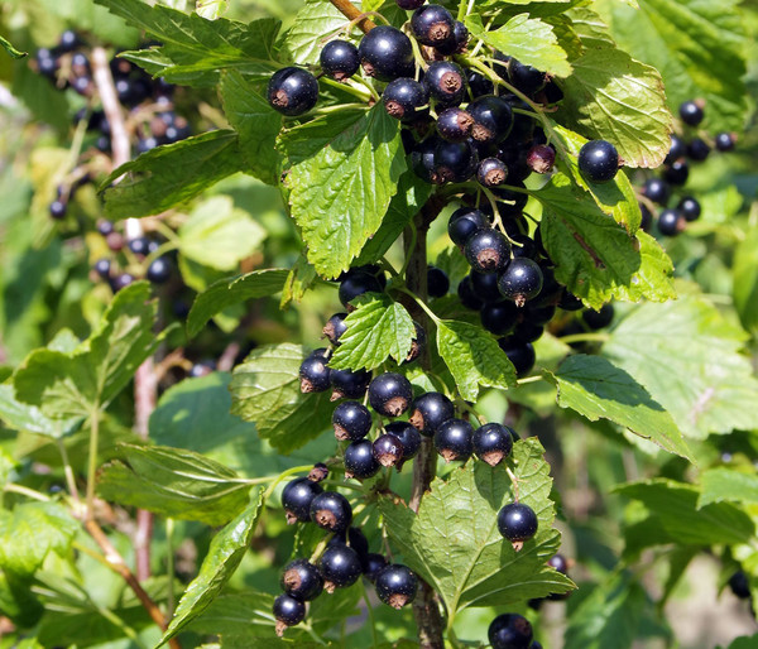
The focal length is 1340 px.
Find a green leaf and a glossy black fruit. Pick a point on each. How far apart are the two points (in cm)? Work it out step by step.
Green leaf: at (475, 534), depth: about 33.2 cm
Glossy black fruit: at (385, 53), depth: about 30.6 cm
Offset across the image: about 11.7 cm
Depth offset = 33.2 - 30.6 = 2.6 cm
Distance = sqrt(offset across the image^2 + depth offset^2) = sqrt(11.7^2 + 2.6^2) = 12.0 cm
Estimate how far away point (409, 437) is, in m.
0.324
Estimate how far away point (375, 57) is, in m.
0.306
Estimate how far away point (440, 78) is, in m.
0.304
